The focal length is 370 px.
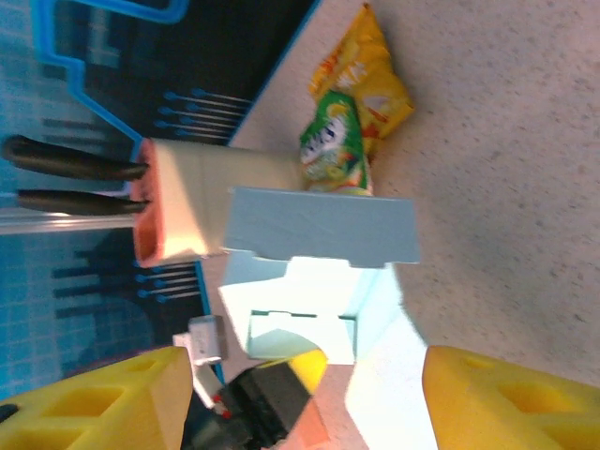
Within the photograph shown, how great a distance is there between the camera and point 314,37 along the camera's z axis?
461 mm

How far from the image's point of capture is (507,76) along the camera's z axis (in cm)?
27.3

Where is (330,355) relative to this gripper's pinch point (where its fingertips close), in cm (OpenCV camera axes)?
(2.5, 8.1, 24.1)

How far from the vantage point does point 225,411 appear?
11.39 inches

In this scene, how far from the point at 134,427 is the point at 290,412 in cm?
26.8

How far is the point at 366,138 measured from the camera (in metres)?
0.36

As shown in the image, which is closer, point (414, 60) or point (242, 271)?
point (242, 271)

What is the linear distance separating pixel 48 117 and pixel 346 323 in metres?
0.54

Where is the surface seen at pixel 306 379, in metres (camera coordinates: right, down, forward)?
(0.004, 0.130, 0.315)

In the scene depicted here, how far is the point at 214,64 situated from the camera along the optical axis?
1.761 feet

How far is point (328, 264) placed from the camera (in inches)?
7.19

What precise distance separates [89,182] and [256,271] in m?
0.67

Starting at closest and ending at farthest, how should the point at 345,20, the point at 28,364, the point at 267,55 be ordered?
the point at 345,20
the point at 267,55
the point at 28,364

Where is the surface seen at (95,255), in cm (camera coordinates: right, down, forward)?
(-46.4, 6.0, 82.1)

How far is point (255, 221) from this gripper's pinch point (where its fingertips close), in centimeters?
10.1

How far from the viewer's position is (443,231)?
327 mm

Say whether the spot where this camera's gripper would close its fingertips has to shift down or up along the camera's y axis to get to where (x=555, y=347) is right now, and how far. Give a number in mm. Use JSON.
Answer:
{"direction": "down", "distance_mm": 50}

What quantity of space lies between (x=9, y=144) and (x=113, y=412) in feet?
1.13

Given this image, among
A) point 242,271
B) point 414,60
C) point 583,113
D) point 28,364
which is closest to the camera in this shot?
point 242,271

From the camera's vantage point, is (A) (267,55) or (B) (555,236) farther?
(A) (267,55)

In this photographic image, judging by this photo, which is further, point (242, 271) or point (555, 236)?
point (555, 236)

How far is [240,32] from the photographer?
0.49 meters

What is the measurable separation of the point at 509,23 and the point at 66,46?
0.49m

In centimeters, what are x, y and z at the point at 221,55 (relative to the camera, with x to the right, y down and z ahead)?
(-11.5, -24.9, 52.5)

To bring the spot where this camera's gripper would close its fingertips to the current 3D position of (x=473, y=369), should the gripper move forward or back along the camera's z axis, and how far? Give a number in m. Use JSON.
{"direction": "back", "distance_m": 0.018}

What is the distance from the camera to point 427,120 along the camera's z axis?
33.3cm

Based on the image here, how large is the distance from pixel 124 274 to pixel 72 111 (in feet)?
1.34
